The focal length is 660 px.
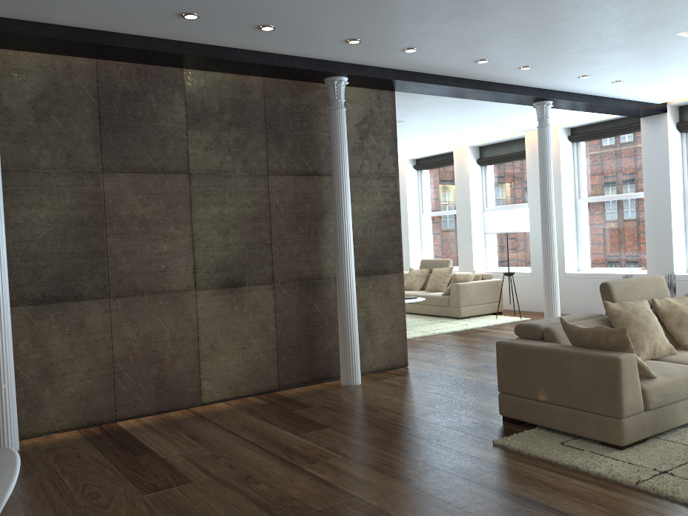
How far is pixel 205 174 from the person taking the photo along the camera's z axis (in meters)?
5.72

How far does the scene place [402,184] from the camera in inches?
543

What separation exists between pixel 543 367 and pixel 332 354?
8.23 ft

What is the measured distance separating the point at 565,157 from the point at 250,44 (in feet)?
22.1

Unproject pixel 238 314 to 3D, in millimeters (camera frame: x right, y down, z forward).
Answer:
(-944, 506, 5883)

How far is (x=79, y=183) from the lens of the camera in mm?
5144

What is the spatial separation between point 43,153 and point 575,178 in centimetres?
826

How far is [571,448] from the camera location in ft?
13.3

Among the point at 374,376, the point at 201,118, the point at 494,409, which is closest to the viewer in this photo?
the point at 494,409

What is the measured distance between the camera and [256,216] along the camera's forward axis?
599cm

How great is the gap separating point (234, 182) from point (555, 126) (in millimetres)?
6512

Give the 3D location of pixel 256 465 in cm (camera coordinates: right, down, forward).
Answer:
(-54, 128, 408)

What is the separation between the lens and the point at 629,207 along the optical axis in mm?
9858

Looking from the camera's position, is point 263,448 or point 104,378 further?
point 104,378

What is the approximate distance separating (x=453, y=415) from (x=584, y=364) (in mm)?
1222

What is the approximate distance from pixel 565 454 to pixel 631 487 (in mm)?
525

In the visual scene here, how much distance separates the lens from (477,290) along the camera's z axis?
10666 mm

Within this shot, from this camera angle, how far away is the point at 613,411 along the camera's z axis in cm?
398

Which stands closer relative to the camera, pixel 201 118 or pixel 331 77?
pixel 201 118

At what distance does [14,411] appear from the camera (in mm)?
4638

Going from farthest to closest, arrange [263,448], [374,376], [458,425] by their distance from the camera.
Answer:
[374,376]
[458,425]
[263,448]

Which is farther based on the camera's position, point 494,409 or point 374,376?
point 374,376

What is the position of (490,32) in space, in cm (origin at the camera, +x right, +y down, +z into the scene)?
(119, -183, 531)
